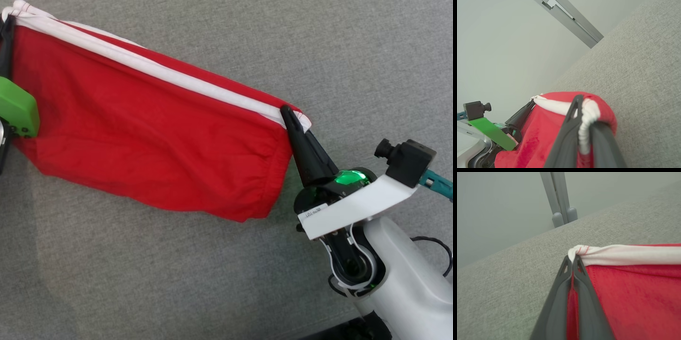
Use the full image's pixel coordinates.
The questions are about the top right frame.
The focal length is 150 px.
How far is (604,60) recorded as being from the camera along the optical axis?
229 mm

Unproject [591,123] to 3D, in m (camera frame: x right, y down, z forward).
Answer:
(0.012, 0.020, 0.077)

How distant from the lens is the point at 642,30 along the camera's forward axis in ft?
0.624

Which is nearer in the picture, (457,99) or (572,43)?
(572,43)

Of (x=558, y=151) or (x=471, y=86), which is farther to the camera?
(x=471, y=86)

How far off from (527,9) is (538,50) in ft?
0.551

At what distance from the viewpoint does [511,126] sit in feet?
1.058

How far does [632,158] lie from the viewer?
110 mm

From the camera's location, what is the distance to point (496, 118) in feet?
3.425

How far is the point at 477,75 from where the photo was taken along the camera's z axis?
81.0 cm

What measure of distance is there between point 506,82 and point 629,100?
0.779 metres

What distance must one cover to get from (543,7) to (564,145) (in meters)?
0.582

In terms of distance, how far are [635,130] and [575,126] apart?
0.070 metres

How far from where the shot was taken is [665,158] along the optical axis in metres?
0.092

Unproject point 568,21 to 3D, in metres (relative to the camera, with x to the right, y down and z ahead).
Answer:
(-0.001, -0.234, 0.580)

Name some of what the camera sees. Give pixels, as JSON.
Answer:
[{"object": "garment", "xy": [530, 149]}]

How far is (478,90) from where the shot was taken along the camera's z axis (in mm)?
881
